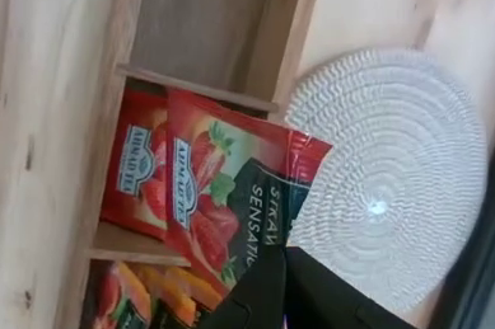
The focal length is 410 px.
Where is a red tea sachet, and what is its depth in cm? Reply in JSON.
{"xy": [132, 207], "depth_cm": 19.4}
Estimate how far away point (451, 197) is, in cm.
29.9
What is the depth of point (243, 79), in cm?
21.5
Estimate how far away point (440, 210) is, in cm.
29.9
